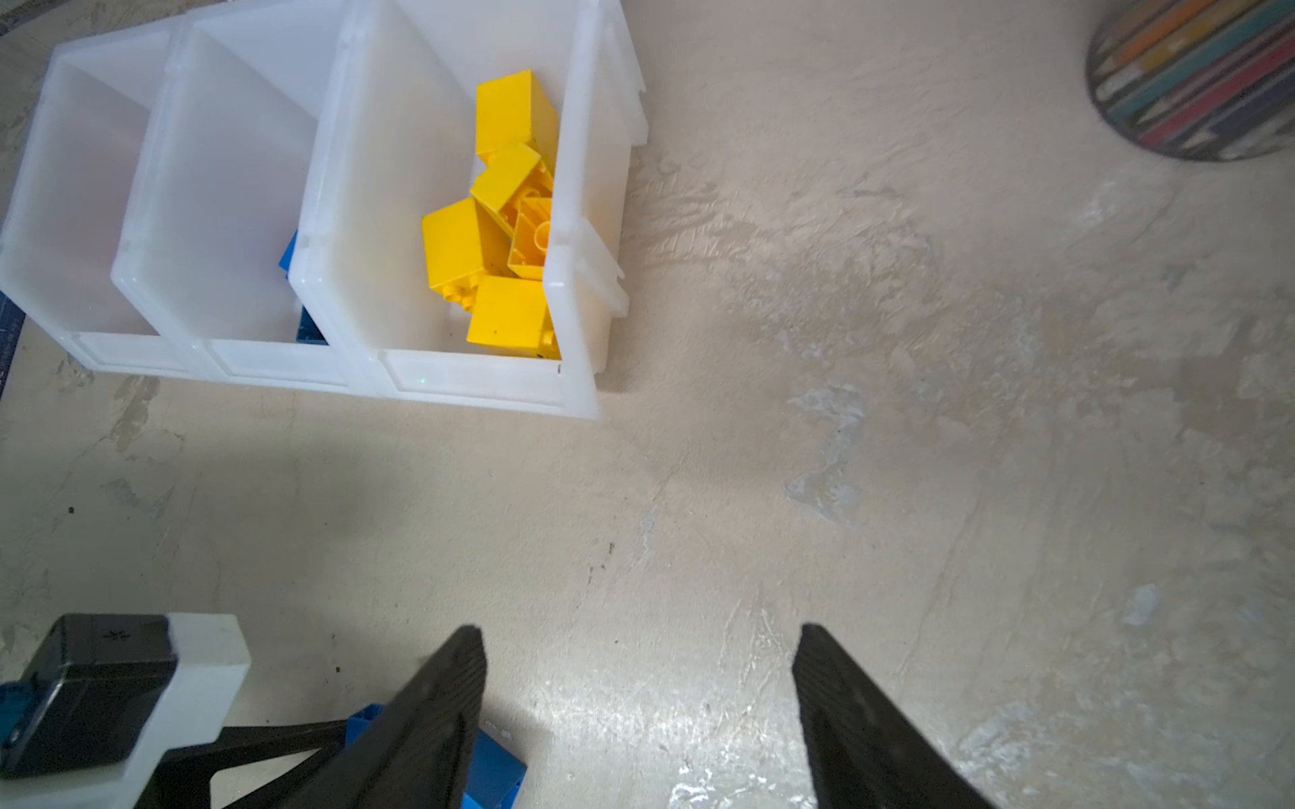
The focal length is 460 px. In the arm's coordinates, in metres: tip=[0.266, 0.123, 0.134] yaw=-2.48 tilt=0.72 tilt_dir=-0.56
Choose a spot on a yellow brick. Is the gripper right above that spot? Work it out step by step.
Yellow brick: pixel (465, 243)
Spot straight below the gripper: (710, 571)
Error right in the picture: about -0.111 m
Error up in the picture: about 0.147 m
Picture right, in the arm's axes = (cos(yaw), sin(yaw)) = (cos(-2.48), sin(-2.48)) = (-0.789, -0.614)
Picture up, in the arm's axes = (-sin(yaw), cos(yaw)) = (0.614, -0.789)
Move = error right * picture right + error up * picture up = -0.111 * (-0.789, -0.614) + 0.147 * (0.614, -0.789) = (0.178, -0.048) m
New position = tip + move = (0.266, 0.123) + (0.178, -0.048) = (0.444, 0.075) m
Distance to move = sqrt(0.178^2 + (-0.048)^2) = 0.184 m
Lined up (within 0.02 m)? 0.184 >= 0.02, so no
